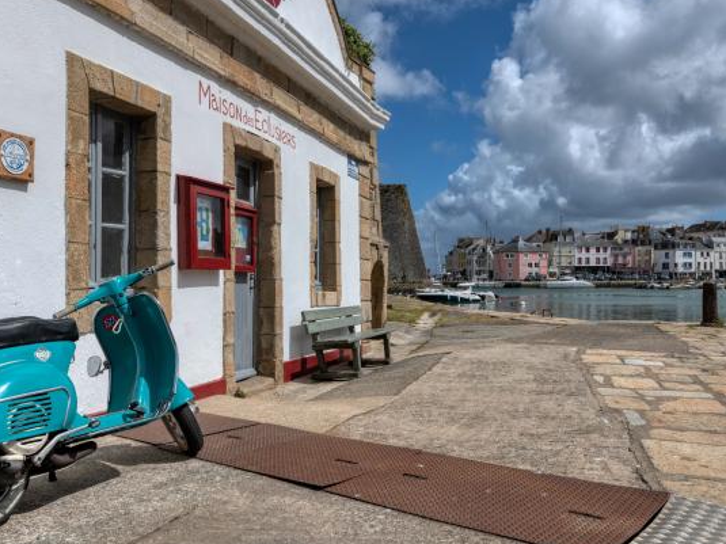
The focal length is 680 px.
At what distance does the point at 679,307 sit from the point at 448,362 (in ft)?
201

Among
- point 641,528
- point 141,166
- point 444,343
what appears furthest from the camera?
point 444,343

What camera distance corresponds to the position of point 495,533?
122 inches

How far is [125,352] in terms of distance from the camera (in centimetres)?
401

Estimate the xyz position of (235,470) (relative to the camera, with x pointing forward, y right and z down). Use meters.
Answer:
(4.07, -0.76, 1.18)

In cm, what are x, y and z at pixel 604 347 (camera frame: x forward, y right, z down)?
(1046, 362, 114)

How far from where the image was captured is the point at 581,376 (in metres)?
7.75

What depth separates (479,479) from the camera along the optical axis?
12.8 ft

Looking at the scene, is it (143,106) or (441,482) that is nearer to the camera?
(441,482)

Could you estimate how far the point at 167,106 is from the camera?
232 inches

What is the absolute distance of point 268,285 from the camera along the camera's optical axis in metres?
8.12

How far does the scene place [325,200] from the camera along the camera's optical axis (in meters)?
10.1

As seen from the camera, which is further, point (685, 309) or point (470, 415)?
point (685, 309)

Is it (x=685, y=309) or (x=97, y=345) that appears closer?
(x=97, y=345)

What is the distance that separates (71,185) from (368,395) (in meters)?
3.64

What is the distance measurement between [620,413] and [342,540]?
11.9ft

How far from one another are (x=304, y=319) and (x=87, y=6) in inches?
188

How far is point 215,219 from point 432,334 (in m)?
8.30

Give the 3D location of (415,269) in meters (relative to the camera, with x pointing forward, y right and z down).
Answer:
(56.55, 4.34, -0.24)

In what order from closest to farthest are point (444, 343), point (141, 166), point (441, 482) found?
point (441, 482), point (141, 166), point (444, 343)

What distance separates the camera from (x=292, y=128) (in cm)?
857

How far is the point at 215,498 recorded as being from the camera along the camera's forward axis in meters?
3.58

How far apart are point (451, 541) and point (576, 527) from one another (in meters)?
0.62
